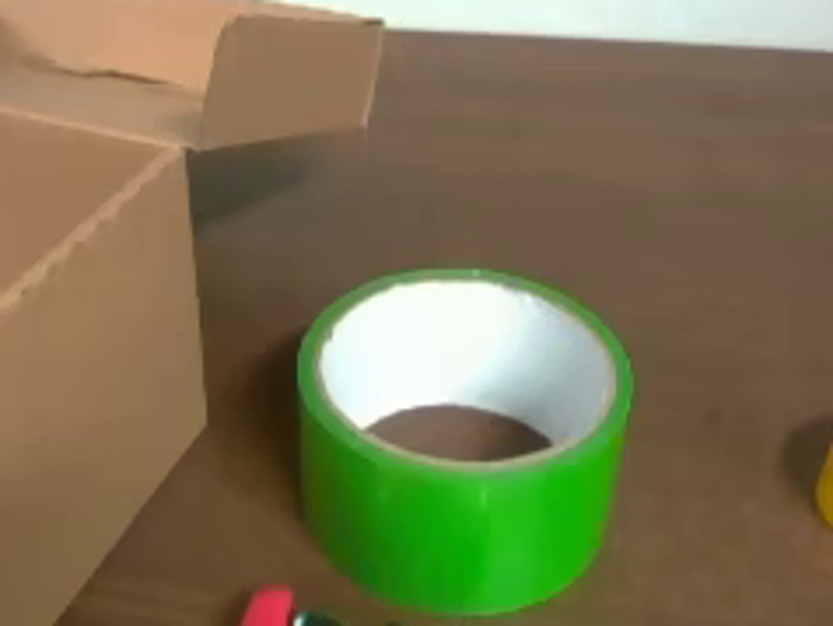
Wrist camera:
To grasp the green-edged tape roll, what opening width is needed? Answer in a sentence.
The physical width of the green-edged tape roll comes out to 0.080 meters.
